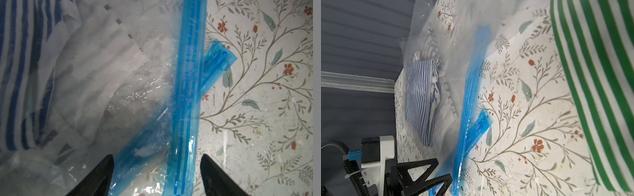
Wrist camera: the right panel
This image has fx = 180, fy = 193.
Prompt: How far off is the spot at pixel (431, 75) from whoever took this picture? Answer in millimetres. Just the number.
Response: 460

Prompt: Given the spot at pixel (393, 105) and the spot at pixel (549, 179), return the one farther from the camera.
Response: spot at pixel (393, 105)

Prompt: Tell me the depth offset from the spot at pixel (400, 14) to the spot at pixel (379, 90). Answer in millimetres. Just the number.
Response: 303

